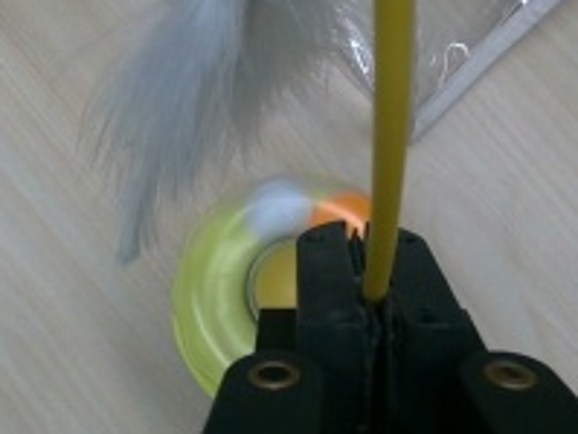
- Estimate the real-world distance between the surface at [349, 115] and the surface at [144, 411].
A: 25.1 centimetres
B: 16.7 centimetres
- B: 16.7 centimetres
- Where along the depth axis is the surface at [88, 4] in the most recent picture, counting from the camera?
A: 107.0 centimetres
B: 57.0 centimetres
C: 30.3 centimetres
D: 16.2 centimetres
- C: 30.3 centimetres
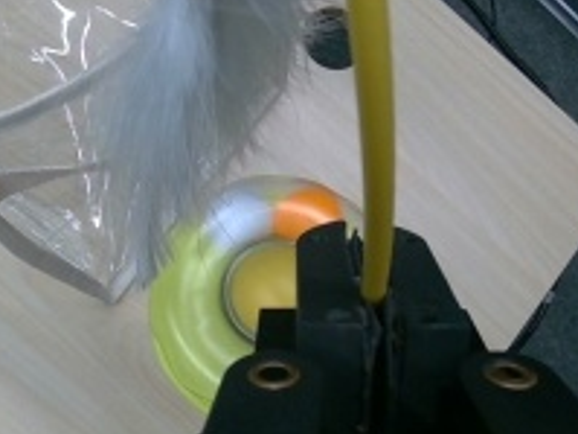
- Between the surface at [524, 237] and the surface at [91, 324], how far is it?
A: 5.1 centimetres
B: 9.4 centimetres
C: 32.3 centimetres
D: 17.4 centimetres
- C: 32.3 centimetres
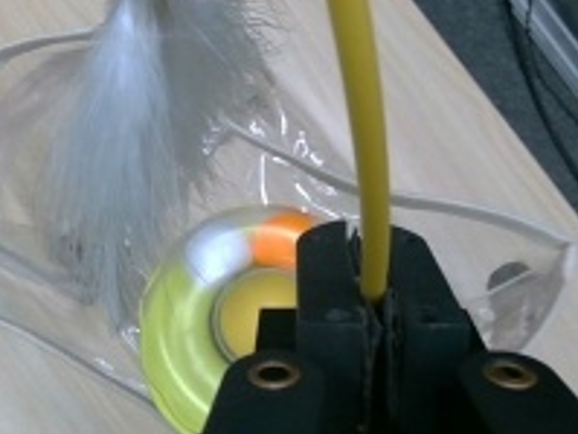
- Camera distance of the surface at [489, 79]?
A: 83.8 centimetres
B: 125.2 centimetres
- B: 125.2 centimetres
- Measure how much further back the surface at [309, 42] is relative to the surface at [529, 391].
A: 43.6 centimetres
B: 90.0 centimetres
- A: 43.6 centimetres
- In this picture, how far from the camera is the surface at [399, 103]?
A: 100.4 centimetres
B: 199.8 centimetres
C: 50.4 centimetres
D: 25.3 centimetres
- C: 50.4 centimetres
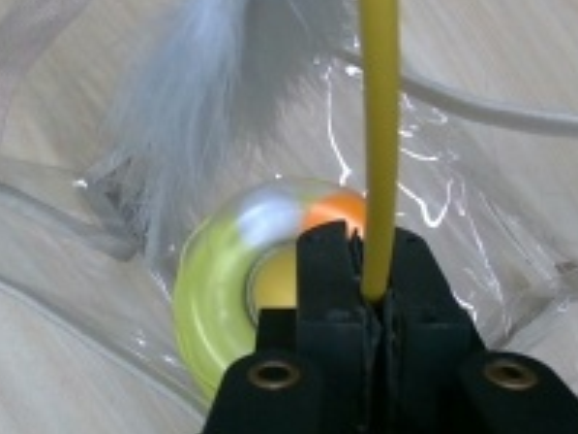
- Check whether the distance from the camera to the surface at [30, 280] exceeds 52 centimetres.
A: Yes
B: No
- B: No
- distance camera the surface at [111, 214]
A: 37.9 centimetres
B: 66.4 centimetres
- A: 37.9 centimetres
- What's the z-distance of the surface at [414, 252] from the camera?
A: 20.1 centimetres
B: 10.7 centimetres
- B: 10.7 centimetres
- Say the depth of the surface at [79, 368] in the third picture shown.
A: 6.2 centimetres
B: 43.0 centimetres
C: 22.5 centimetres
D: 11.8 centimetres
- B: 43.0 centimetres
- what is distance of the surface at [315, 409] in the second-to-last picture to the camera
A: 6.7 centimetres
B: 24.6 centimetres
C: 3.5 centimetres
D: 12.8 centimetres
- A: 6.7 centimetres
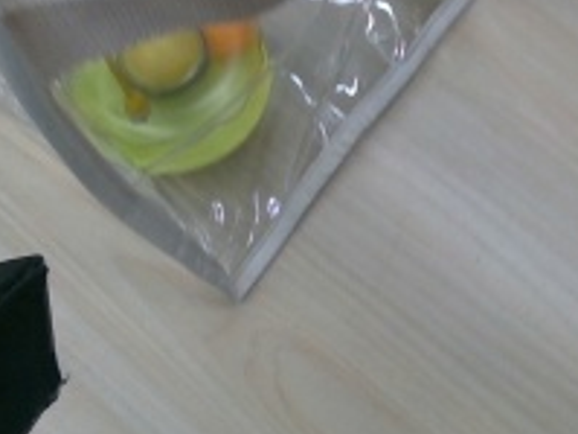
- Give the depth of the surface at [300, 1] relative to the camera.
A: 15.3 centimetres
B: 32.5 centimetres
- B: 32.5 centimetres
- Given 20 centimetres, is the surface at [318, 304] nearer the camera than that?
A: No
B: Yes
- A: No
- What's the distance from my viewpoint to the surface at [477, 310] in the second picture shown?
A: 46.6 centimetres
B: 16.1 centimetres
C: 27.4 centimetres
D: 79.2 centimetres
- A: 46.6 centimetres
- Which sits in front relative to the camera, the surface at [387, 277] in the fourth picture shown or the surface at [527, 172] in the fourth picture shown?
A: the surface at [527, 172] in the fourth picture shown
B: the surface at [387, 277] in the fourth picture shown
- B: the surface at [387, 277] in the fourth picture shown
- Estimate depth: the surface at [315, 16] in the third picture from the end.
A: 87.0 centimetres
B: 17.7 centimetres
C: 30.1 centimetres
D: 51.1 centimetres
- D: 51.1 centimetres
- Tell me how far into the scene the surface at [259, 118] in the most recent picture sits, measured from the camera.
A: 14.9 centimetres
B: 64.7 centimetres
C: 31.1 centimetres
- C: 31.1 centimetres
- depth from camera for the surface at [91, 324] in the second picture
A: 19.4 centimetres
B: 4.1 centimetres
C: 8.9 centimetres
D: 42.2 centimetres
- D: 42.2 centimetres
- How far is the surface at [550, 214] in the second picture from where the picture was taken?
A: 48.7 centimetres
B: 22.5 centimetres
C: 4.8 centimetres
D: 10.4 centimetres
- A: 48.7 centimetres
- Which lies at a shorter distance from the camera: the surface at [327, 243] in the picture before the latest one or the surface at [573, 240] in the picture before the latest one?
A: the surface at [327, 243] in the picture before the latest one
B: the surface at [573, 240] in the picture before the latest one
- A: the surface at [327, 243] in the picture before the latest one
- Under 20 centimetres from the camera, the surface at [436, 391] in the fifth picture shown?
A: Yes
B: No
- B: No
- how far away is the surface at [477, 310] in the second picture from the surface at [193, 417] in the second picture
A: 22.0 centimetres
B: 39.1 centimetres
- A: 22.0 centimetres
